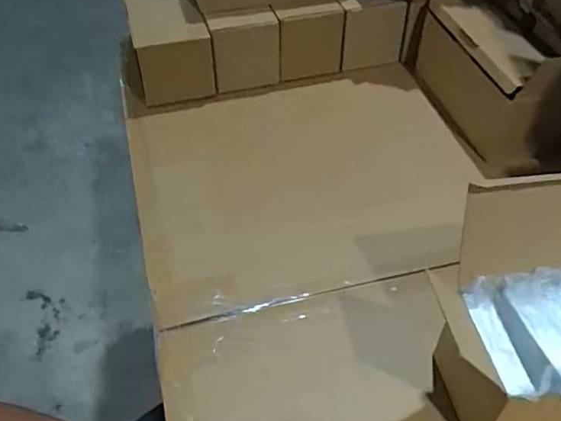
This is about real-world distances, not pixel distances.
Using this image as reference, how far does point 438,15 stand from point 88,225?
48.23 inches

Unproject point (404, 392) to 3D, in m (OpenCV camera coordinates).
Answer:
(0.104, 0.154, 0.477)

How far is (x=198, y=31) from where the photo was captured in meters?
0.699

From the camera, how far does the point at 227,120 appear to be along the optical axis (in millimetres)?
717

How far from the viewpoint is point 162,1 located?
29.54 inches

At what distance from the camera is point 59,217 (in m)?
1.642

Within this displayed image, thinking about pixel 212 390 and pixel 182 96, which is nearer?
pixel 212 390

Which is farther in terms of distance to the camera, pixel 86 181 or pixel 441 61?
pixel 86 181

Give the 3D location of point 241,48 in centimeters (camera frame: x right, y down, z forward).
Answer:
(-5.0, -20.8, 71.3)

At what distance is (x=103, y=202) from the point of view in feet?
5.651

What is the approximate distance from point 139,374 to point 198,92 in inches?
29.59

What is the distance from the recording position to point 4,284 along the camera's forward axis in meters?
1.445

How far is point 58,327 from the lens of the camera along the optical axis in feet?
4.353

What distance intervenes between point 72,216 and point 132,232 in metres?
0.217

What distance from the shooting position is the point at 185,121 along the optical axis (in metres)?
0.719

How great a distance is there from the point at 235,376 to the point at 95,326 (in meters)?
0.927

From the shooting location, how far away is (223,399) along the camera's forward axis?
482mm

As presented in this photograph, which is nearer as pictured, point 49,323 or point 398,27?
point 398,27

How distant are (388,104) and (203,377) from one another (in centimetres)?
44.0

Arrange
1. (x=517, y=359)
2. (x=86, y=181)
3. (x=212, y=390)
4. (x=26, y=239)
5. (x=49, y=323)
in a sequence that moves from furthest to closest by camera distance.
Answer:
(x=86, y=181) > (x=26, y=239) > (x=49, y=323) > (x=212, y=390) > (x=517, y=359)

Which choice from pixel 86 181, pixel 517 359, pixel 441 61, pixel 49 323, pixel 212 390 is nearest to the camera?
pixel 517 359

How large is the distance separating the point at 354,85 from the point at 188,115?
0.234 meters

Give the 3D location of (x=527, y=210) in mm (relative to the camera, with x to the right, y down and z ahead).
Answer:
(222, 0, 506)
